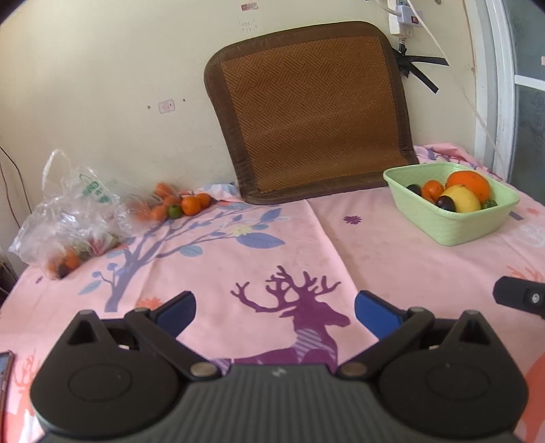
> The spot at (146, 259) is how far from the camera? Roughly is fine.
34 cm
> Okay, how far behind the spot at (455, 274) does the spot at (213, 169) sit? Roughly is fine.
29 cm
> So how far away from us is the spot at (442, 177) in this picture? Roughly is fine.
37 cm
